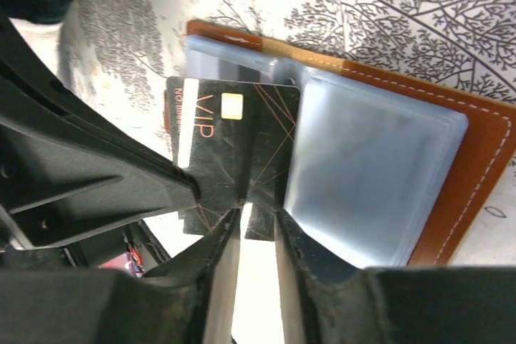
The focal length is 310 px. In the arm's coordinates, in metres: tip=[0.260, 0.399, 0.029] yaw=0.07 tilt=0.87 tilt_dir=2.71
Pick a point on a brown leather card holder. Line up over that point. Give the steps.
Brown leather card holder: pixel (499, 121)
Going straight down, the gripper lands at: (267, 207)
Offset right in the picture ~ 0.077 m
Offset up in the picture ~ 0.060 m
Picture right, in the arm's axes = (cos(yaw), sin(yaw)) = (cos(0.07), sin(0.07)) = (0.998, 0.070)
Picture up, in the arm's axes = (-sin(yaw), cos(yaw)) = (-0.070, 0.998)
Move = offset right * picture right + offset up * picture up = 0.077 * (0.998, 0.070) + 0.060 * (-0.070, 0.998) = (0.073, 0.065) m
Target = tip + move = (0.260, 0.399) + (0.073, 0.065) = (0.333, 0.464) m
Distance to move = sqrt(0.073**2 + 0.065**2) = 0.098 m
Already lined up (within 0.02 m)? 0.098 >= 0.02, so no
